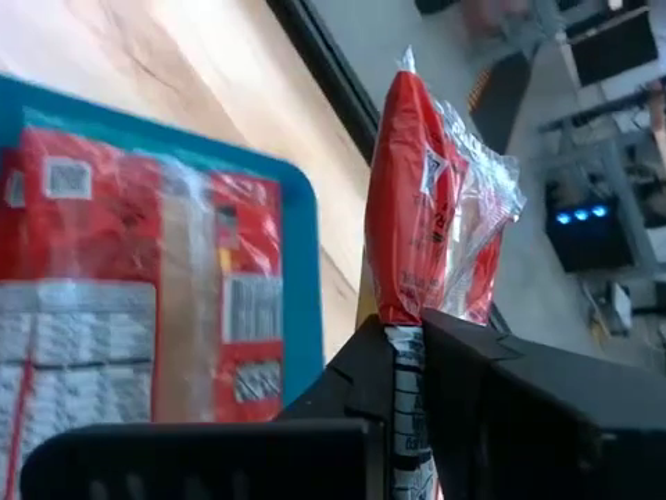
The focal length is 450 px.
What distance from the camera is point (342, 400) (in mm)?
63

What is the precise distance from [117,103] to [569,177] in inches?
112.13

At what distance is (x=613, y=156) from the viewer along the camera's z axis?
7.846 ft

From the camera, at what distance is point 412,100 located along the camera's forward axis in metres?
0.104

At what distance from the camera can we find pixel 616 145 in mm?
2382

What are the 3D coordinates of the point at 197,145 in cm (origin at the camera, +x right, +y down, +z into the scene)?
(-6.2, -4.8, 21.2)

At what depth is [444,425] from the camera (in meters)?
0.063

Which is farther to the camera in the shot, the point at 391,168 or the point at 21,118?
the point at 21,118

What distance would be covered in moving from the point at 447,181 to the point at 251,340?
0.124 metres

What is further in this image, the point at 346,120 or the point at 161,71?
the point at 346,120

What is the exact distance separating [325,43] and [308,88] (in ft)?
0.136

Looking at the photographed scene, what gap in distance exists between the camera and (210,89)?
0.289 meters

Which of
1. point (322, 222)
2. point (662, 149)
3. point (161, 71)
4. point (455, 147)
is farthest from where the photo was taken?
point (662, 149)

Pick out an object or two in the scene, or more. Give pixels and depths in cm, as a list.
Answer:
- red popcorn bag (428, 221): 10.1 cm

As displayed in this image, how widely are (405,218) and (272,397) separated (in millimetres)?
134

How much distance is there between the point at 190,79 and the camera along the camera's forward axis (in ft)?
0.916

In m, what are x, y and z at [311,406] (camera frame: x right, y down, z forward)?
(-0.003, 0.022, 0.062)

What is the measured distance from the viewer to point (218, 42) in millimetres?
301
